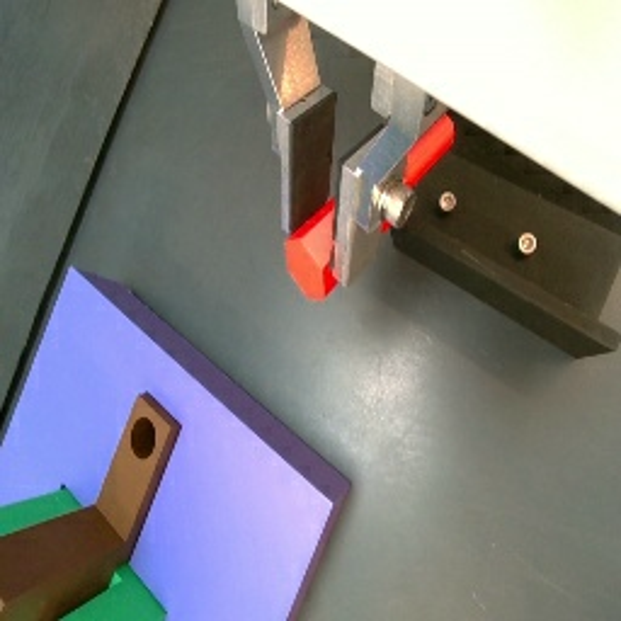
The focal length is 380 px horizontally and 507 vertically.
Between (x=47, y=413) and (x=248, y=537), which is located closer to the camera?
(x=248, y=537)

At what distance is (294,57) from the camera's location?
12.7cm

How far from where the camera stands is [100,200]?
0.353 m

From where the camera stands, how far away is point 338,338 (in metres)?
0.267

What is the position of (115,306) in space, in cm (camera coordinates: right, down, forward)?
(-13.1, -0.3, 26.4)

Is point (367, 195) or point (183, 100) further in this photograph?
point (183, 100)

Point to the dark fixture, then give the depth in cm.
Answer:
[513,243], 23.2 cm

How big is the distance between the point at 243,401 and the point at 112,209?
0.649ft

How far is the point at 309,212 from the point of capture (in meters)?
0.156

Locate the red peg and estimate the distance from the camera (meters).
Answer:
(311,253), 0.147 meters

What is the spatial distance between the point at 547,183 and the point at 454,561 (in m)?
0.180

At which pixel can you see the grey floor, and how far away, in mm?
(462, 437), 236 mm

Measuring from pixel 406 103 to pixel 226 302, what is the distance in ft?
0.712

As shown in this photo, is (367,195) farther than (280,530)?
No

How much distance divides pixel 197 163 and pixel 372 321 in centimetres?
18.0

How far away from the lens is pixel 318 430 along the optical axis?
26.5 centimetres

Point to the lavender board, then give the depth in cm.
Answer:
[180, 425], 23.6 cm

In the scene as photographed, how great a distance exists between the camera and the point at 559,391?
222 millimetres

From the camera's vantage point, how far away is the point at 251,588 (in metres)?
0.212

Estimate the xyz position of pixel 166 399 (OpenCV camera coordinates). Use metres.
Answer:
(-0.088, 0.041, 0.243)

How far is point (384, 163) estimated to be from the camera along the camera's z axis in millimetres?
113
